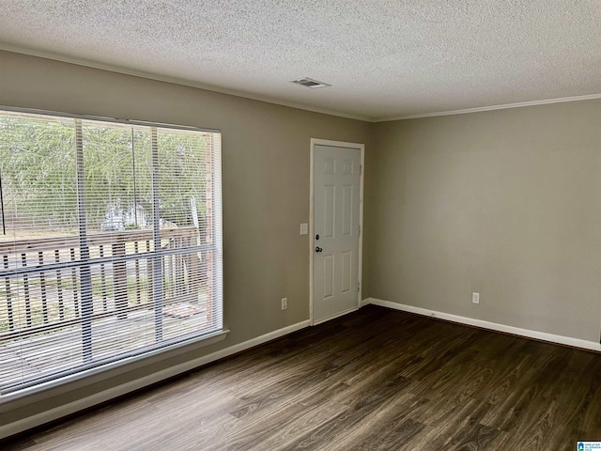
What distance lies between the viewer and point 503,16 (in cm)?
199

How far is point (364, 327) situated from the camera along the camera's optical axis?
15.3ft

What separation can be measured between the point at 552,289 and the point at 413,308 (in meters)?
1.55

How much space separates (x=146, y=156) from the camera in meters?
3.10

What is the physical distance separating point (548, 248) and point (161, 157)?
12.3 ft

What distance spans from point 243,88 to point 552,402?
343 cm

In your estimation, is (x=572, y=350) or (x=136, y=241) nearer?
(x=136, y=241)

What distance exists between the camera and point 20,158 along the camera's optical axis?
8.18 feet

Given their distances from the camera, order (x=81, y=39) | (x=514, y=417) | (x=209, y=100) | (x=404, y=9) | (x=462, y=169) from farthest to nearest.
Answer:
(x=462, y=169) > (x=209, y=100) > (x=514, y=417) > (x=81, y=39) > (x=404, y=9)

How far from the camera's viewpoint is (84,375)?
9.33 ft

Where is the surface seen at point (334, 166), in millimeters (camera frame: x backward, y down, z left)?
(-4770, -676, -395)

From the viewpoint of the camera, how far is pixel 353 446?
2521mm

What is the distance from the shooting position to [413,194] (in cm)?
503

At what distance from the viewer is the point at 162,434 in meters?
2.63

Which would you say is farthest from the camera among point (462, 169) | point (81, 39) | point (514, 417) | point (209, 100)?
point (462, 169)

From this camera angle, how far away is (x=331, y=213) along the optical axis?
480 centimetres

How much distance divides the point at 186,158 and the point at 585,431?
3.40 metres

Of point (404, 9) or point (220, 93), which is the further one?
point (220, 93)

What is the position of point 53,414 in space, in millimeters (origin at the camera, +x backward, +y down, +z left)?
(-2744, 1254, 1640)

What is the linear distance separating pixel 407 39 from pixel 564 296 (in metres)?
3.18

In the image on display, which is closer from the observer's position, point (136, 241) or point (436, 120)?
point (136, 241)

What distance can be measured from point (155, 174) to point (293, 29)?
158cm

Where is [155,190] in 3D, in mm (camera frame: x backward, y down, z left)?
(-3156, -269, 1106)
